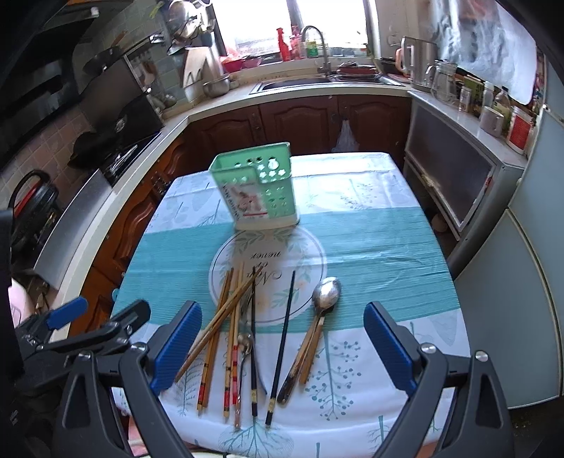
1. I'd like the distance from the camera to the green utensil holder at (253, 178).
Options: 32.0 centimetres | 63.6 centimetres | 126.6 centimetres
32.0 centimetres
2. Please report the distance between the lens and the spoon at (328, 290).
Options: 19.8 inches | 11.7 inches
11.7 inches
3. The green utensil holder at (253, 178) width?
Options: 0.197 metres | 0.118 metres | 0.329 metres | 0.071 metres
0.118 metres
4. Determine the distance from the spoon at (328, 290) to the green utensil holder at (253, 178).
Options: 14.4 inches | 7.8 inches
7.8 inches
